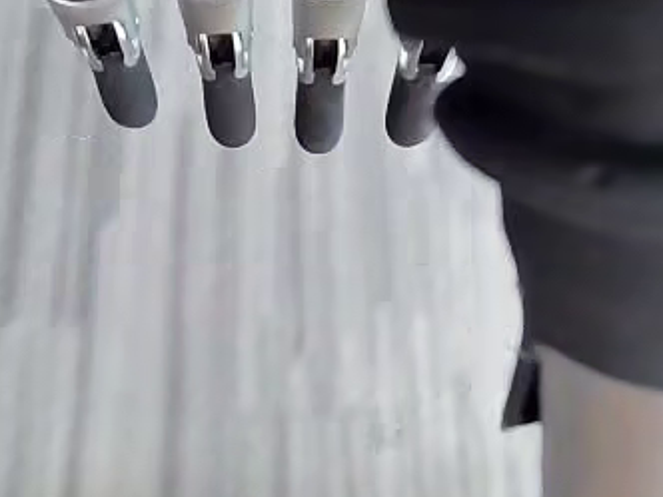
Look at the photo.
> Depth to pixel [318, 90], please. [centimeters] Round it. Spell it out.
Fifteen centimetres
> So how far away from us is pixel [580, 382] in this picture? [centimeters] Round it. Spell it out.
Seven centimetres
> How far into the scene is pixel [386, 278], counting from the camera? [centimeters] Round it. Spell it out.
One hundred seventeen centimetres
